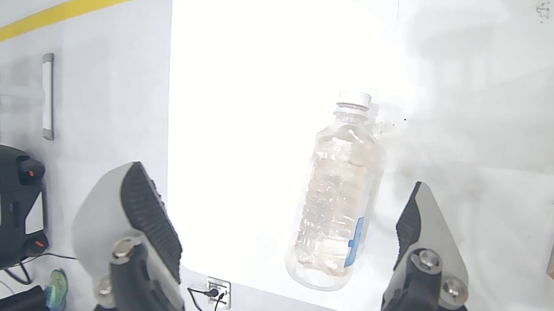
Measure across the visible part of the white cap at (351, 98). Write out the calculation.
Physical size ~ 3.3 cm
Edges: (338, 96), (370, 102)
Size in pixels = sqrt((370 - 338)**2 + (102 - 96)**2) = 33 px
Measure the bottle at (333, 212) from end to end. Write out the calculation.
Physical size ~ 21.4 cm
Edges: (315, 288), (363, 93)
Size in pixels = sqrt((363 - 315)**2 + (288 - 93)**2) = 201 px
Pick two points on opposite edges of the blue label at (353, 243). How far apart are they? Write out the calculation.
Physical size ~ 4.5 cm
Edges: (348, 266), (359, 219)
Size in pixels = sqrt((359 - 348)**2 + (266 - 219)**2) = 48 px
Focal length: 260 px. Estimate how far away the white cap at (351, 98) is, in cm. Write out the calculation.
Depth = focal length * physical size / size in pixels = 260 * 3.3 / 33 = 26.0 cm
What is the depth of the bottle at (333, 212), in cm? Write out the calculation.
Depth = focal length * physical size / size in pixels = 260 * 21.4 / 201 = 27.7 cm
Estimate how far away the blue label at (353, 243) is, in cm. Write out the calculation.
Depth = focal length * physical size / size in pixels = 260 * 4.5 / 48 = 24.4 cm
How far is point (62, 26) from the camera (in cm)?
134.0
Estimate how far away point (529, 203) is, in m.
0.219
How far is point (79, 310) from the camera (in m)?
1.433
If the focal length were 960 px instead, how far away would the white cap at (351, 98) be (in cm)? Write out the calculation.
Depth = focal length * physical size / size in pixels = 960 * 3.3 / 33 = 96.0 cm
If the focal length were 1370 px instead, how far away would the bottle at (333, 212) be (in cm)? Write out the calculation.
Depth = focal length * physical size / size in pixels = 1370 * 21.4 / 201 = 145.9 cm
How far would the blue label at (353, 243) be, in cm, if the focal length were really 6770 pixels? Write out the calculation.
Depth = focal length * physical size / size in pixels = 6770 * 4.5 / 48 = 634.7 cm
